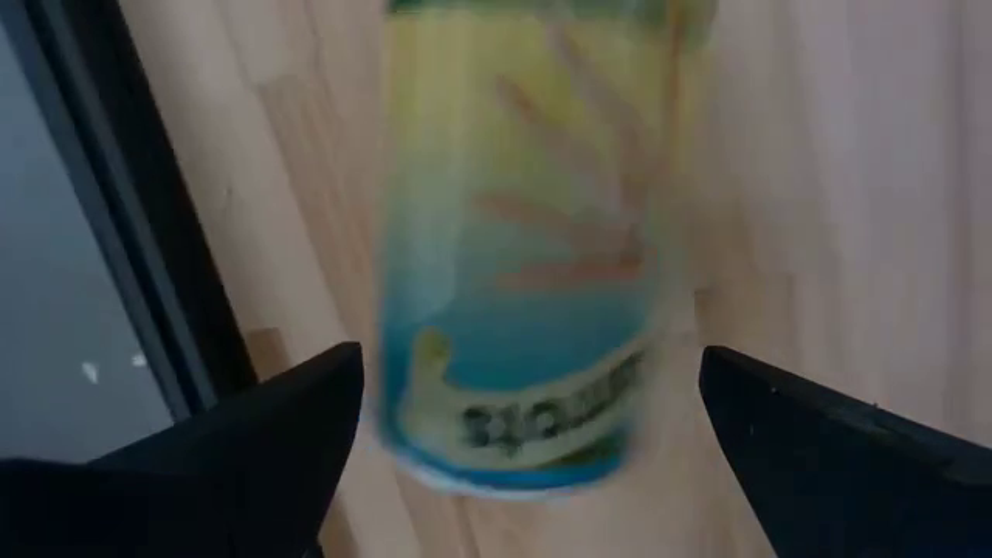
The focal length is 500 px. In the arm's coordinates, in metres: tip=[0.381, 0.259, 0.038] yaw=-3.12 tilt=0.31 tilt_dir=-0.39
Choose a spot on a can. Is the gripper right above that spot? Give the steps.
Can: pixel (532, 389)
Where the gripper would land: (545, 372)
Offset right in the image ≈ 0.001 m
Offset up in the image ≈ 0.004 m
Image right, in the arm's axes = (cos(yaw), sin(yaw)) = (cos(-3.12), sin(-3.12)) = (-1.000, -0.022)
Image up, in the arm's axes = (-sin(yaw), cos(yaw)) = (0.022, -1.000)
Move = offset right · image right + offset up · image up = 0.001 · (-1.000, -0.022) + 0.004 · (0.022, -1.000) = (-0.001, -0.004) m
Goal = tip + move = (0.381, 0.259) + (-0.001, -0.004) = (0.380, 0.255) m
Length of the move = √((-0.001)² + (-0.004)²) = 0.004 m
Lined up (within 0.02 m)? 0.004 < 0.02, so yes
